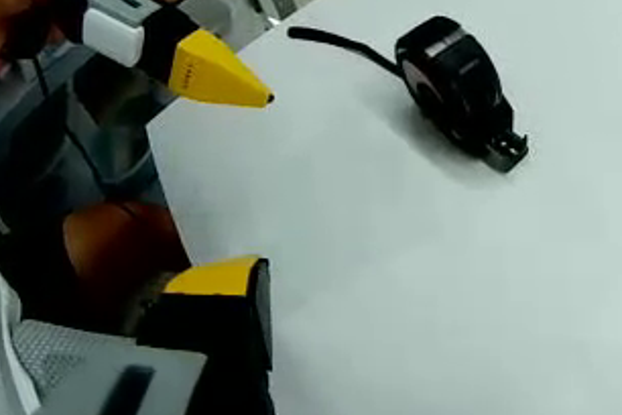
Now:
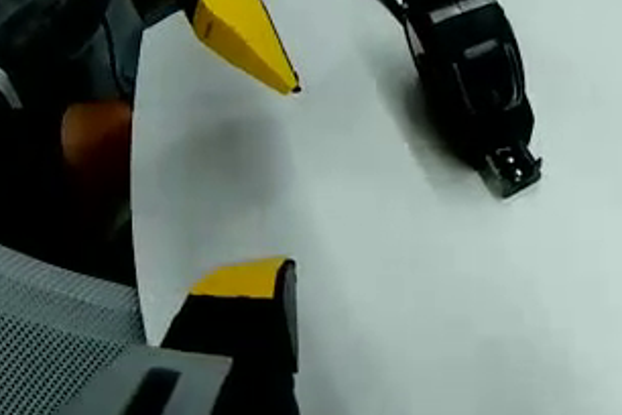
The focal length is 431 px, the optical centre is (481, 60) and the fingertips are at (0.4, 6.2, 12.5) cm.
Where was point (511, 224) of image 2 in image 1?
[517, 193]
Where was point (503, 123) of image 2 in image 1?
[492, 118]
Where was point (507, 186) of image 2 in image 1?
[507, 162]
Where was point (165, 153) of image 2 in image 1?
[208, 210]
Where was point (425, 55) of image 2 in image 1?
[427, 83]
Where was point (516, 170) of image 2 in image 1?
[510, 149]
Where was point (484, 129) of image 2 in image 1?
[478, 125]
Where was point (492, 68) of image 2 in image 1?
[480, 78]
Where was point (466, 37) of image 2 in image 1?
[457, 61]
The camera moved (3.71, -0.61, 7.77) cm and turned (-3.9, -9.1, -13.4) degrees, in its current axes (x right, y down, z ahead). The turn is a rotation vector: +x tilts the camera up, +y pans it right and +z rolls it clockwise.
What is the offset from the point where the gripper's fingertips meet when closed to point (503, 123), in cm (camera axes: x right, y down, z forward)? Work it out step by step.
Match in image 1: (492, 118)
Lens distortion: small
Corrected for the turn = (492, 118) rotated by (3.9, 9.1, 13.4) degrees = (550, 98)
Shift in x = 550 - 503 = 47 px
Pixels from centre = 550 - 481 = 69 px
Depth = (focal length * move right - pixels from centre * move ahead) / shift = (431 * 3.71 - 69 * 7.77) / 47 = (1599.01 - 536.13) / 47 = 1062.88 / 47 = 22.6 cm
Right of the camera = (x - centre x) * depth / focal length = (503 - 481) * 22.6 / 431 = 1.2 cm
Down from the camera = (y - centre y) * depth / focal length = (123 - 60) * 22.6 / 431 = 3.3 cm
From the fingertips = (right, down, depth) - fingertips = (1.2, 3.3, 22.6) - (0.4, 6.2, 12.5) = (0.8, -2.9, 10.1) cm
Would closing now pinch that exact spot? no
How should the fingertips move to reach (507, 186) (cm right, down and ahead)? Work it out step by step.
Match in image 1: (507, 162)
Lens distortion: small
Corrected for the turn = (507, 162) rotated by (3.9, 9.1, 13.4) degrees = (554, 144)
Shift in x = 554 - 507 = 47 px
Pixels from centre = 554 - 481 = 73 px
Depth = (focal length * move right - pixels from centre * move ahead) / shift = (431 * 3.71 - 73 * 7.77) / 47 = (1599.01 - 567.21) / 47 = 1031.8 / 47 = 22.0 cm
Right of the camera ~ 1.3 cm
Down from the camera ~ 6.6 cm
From the fingertips = (right, down, depth) - fingertips = (1.3, 6.6, 22.0) - (0.4, 6.2, 12.5) = (0.9, 0.4, 9.5) cm
Would closing now pinch that exact spot? no
